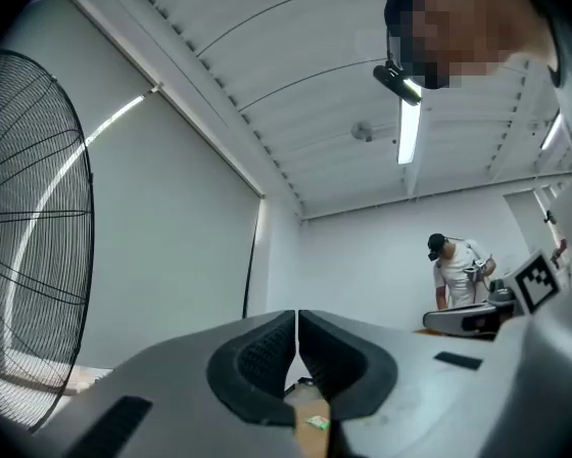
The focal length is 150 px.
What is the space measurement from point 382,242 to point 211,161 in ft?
8.355

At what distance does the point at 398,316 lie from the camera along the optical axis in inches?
62.98

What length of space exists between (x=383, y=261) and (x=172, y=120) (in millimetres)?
3020

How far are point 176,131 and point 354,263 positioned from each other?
2699 mm

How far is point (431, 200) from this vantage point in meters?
2.040

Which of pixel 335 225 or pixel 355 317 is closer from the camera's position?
pixel 355 317

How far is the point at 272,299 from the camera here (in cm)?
155.0

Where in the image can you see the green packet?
[317, 420]

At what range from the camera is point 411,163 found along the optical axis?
5.508ft

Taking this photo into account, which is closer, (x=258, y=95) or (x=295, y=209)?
(x=258, y=95)

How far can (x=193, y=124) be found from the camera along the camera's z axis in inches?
47.59

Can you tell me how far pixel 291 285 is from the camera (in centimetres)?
201.6

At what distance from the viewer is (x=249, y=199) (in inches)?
76.56

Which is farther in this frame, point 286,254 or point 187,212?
point 286,254

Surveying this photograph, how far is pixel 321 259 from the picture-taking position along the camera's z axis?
245.8 cm

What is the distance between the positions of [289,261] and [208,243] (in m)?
1.159

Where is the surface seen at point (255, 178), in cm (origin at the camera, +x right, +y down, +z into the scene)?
(-39.4, -65.9, 194.0)

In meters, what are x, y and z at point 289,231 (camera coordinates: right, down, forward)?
(0.054, 0.039, 2.326)
